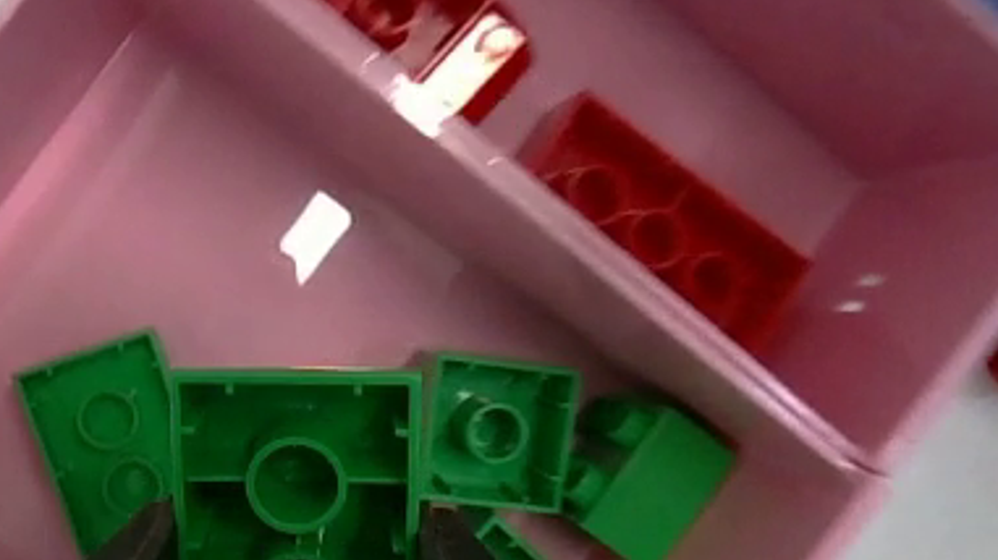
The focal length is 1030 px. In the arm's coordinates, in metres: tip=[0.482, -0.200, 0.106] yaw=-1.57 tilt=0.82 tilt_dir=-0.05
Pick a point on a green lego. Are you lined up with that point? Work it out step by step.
Green lego: at (299, 490)
Going straight down, the gripper lands at: (301, 526)
Offset right in the image ≈ 0.000 m
Offset up in the image ≈ 0.008 m
Image right, in the arm's axes = (cos(yaw), sin(yaw)) = (cos(-1.57), sin(-1.57)) = (0.001, -1.000)
Image up, in the arm's axes = (-sin(yaw), cos(yaw)) = (1.000, 0.001)
Move = offset right × image right + offset up × image up = 0.000 × (0.001, -1.000) + 0.008 × (1.000, 0.001) = (0.008, 0.000) m
Target = tip + move = (0.482, -0.200) + (0.008, 0.000) = (0.490, -0.200) m
Length of the move = √(0.008² + 0.000²) = 0.008 m
Lined up (within 0.02 m)? 0.008 < 0.02, so yes
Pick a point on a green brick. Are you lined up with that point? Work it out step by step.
Green brick: at (499, 443)
Going straight down, the gripper lands at: (301, 526)
Offset right in the image ≈ 0.043 m
Offset up in the image ≈ 0.005 m
Image right, in the arm's axes = (cos(yaw), sin(yaw)) = (cos(-1.57), sin(-1.57)) = (0.001, -1.000)
Image up, in the arm's axes = (-sin(yaw), cos(yaw)) = (1.000, 0.001)
Move = offset right × image right + offset up × image up = 0.043 × (0.001, -1.000) + 0.005 × (1.000, 0.001) = (0.005, -0.043) m
Target = tip + move = (0.482, -0.200) + (0.005, -0.043) = (0.487, -0.243) m
Length of the move = √(0.005² + (-0.043)²) = 0.043 m
Lined up (within 0.02 m)? 0.043 ≥ 0.02, so no
